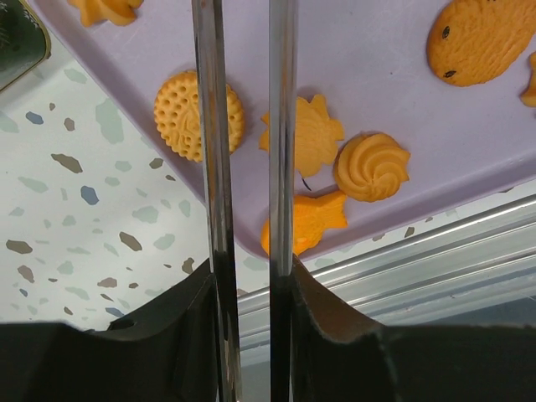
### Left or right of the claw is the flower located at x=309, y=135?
Right.

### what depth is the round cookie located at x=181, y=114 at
6.5 in.

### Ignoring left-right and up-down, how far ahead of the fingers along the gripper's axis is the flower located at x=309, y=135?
2.2 in.

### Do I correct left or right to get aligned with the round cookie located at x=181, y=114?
Left.

